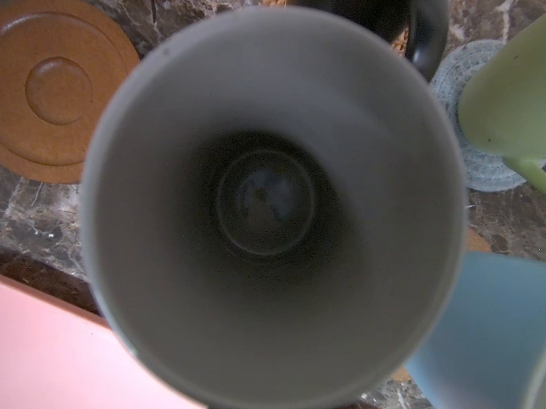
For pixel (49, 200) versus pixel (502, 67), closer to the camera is pixel (502, 67).
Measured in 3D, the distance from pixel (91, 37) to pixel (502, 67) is 24.8 cm.
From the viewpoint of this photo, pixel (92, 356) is 15.9 cm away.
